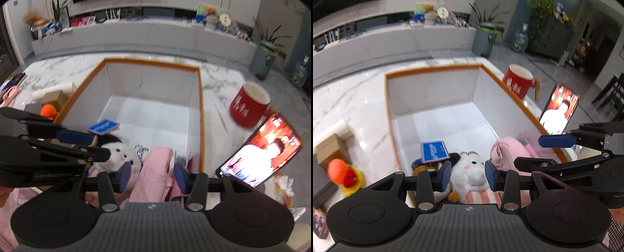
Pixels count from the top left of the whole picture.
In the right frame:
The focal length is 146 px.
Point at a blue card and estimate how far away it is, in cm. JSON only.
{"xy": [434, 151], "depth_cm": 21.7}
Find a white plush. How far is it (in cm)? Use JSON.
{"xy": [470, 172], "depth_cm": 19.2}
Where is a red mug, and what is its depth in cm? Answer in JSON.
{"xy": [519, 81], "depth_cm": 39.8}
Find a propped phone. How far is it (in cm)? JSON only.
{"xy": [560, 110], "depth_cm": 28.0}
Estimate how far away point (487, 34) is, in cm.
143.4
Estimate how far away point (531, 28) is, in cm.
194.4
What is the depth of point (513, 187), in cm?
7.7
